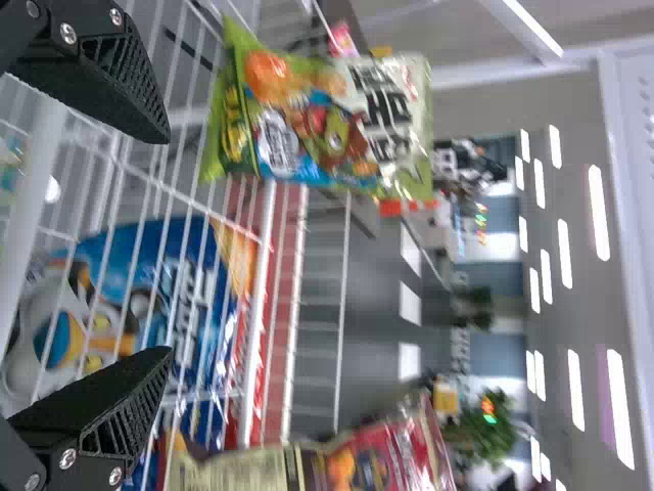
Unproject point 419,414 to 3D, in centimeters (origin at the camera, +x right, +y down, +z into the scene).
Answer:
(7.8, 15.3, 35.6)

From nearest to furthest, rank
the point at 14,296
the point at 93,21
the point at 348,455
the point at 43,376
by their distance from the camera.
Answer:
the point at 93,21, the point at 14,296, the point at 348,455, the point at 43,376

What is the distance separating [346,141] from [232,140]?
0.102 m

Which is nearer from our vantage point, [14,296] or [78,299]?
[14,296]

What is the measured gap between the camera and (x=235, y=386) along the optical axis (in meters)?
0.410

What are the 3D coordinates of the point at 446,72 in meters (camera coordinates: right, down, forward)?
(0.120, -0.180, 0.421)

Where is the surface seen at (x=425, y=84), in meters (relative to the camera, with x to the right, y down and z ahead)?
(0.098, -0.165, 0.417)

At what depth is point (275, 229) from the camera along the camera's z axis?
455 millimetres

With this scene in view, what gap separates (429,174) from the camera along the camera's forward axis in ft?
1.343

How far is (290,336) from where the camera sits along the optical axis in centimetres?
43.3

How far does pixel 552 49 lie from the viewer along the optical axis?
373 millimetres

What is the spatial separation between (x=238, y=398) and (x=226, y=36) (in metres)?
0.354

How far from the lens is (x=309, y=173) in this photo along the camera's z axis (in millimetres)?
374

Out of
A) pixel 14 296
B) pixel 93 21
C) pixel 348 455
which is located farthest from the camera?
pixel 348 455

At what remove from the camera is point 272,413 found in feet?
1.363

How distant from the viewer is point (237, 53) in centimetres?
35.4

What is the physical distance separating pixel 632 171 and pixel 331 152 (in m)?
0.258

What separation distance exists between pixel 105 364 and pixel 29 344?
7.5 cm

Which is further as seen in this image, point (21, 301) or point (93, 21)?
point (21, 301)

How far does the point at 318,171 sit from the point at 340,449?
0.238 m

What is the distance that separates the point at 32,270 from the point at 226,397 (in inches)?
9.44

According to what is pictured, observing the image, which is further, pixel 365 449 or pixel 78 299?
pixel 78 299

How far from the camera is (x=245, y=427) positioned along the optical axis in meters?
0.401
